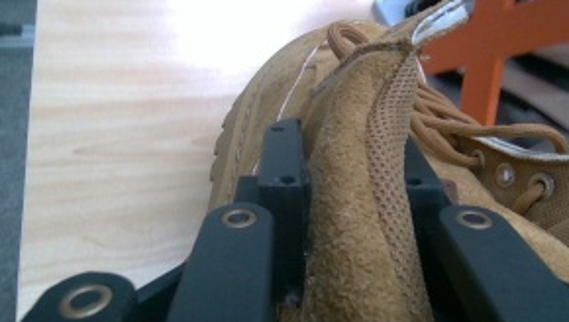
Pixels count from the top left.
* **farther one between point (46, 209) and point (281, 152):** point (46, 209)
* **farther one between point (136, 309) and point (446, 50):** point (446, 50)
* **farther one between point (556, 95) and point (552, 14):** point (556, 95)
* **point (538, 26) depth (from camera):** 253 millimeters
* **3D distance between point (556, 95) and point (136, 309):** 357 millimeters
* **true distance point (552, 14) to point (538, 26):** 11 millimeters
